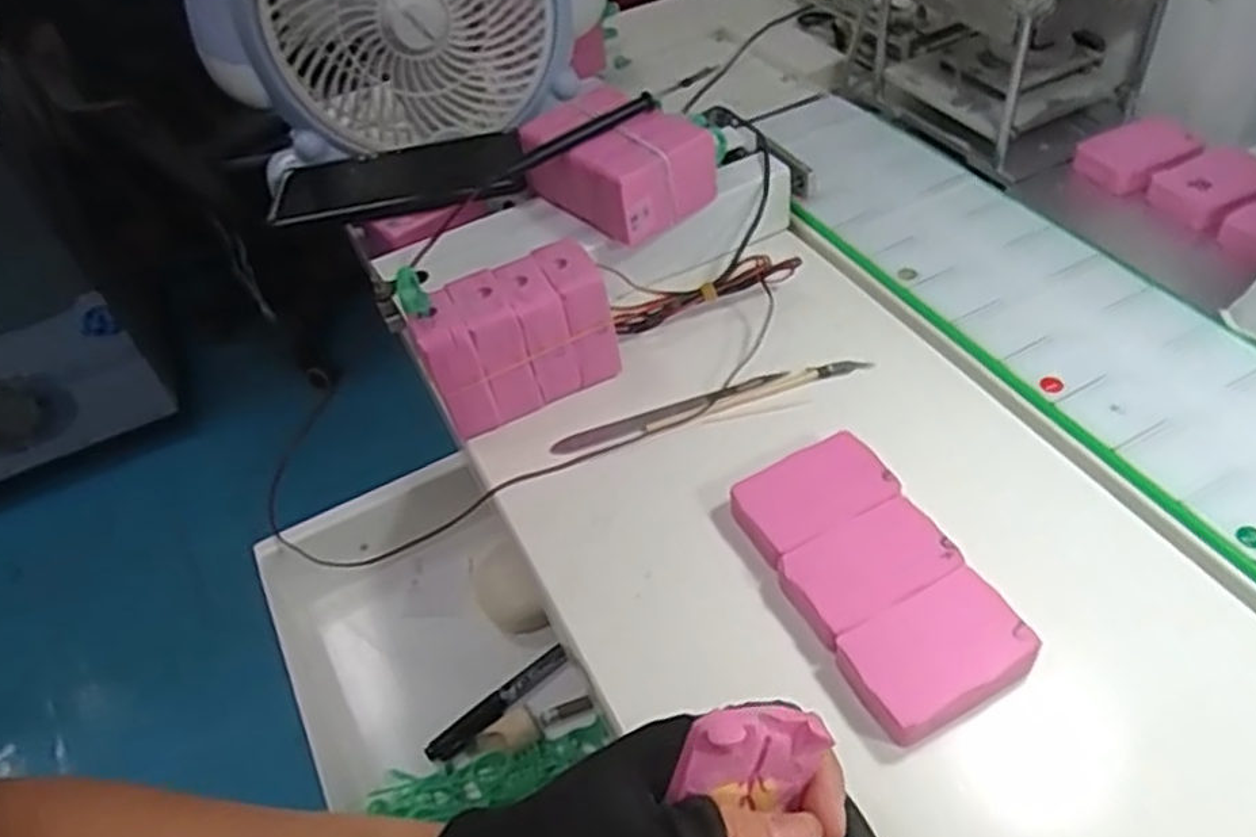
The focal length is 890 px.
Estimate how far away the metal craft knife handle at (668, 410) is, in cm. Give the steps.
Edge pixels: (550, 448), (783, 376)
True size: about 13.1 cm
Size in pixels = sqrt((783 - 550)^2 + (448 - 376)^2) = 244 px
Distance = focal length * true size / size in pixels = 890 * 13.1 / 244 = 47.8 cm
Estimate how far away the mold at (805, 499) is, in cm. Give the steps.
Edge pixels: (743, 531), (876, 454)
True size: about 7.3 cm
Size in pixels = sqrt((876 - 743)^2 + (531 - 454)^2) = 154 px
Distance = focal length * true size / size in pixels = 890 * 7.3 / 154 = 42.2 cm
